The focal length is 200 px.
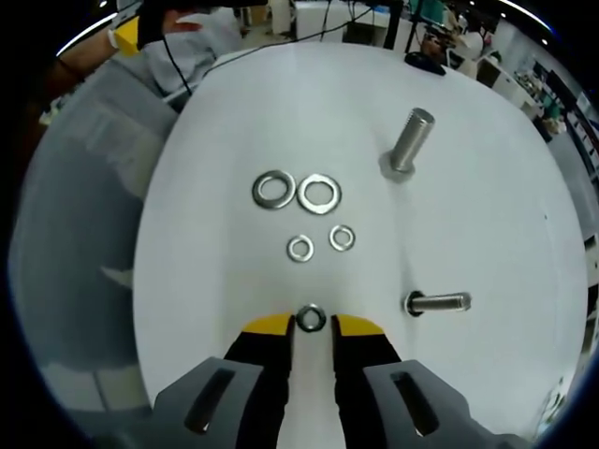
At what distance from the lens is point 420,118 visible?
0.327ft

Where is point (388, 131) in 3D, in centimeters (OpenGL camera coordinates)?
(8.7, 10.3, -17.9)

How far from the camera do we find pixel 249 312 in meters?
0.121

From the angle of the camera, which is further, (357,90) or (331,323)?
(357,90)

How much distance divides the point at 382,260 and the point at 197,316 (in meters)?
0.142

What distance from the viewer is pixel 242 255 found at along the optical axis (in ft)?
0.446

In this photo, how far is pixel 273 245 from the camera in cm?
13.8

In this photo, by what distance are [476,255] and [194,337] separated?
24.5 centimetres

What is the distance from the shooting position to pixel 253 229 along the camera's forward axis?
0.143 metres

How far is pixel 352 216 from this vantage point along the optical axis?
0.145 m

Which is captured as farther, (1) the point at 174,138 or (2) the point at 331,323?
(1) the point at 174,138

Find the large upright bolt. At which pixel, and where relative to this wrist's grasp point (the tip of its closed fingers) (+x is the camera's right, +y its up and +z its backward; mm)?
[407, 141], offset (70, 125, 3)

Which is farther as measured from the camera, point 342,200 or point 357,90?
point 357,90

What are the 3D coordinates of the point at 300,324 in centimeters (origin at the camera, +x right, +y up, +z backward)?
(-0.4, -6.2, -11.9)

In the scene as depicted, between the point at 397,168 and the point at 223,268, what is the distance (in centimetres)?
15.7

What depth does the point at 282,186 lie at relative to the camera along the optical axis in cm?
15.5

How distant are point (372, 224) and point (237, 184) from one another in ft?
0.375

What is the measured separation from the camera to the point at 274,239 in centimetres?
14.0

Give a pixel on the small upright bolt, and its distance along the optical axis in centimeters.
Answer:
[438, 303], 8.3 centimeters
